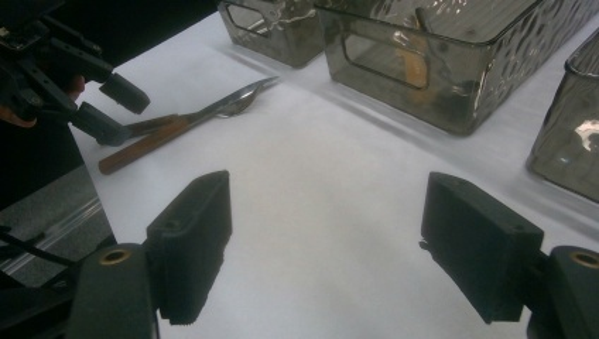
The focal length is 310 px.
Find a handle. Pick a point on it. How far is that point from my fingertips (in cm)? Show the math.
Where the fingertips would meet: pixel (323, 187), depth ≈ 11.2 cm
Handle: pixel (113, 163), depth ≈ 30.4 cm
Ahead = object depth − fingertip depth = 30.4 − 11.2 = 19.2 cm
Right of the fingertips ≈ -19.3 cm
Down from the fingertips ≈ -1.3 cm
Straight-line distance = √(ahead² + right² + down²) = √(19.2² + (-19.3)² + (-1.3)²) = 27.3 cm
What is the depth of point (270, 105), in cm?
31.5
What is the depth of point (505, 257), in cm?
6.8
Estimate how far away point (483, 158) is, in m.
0.213
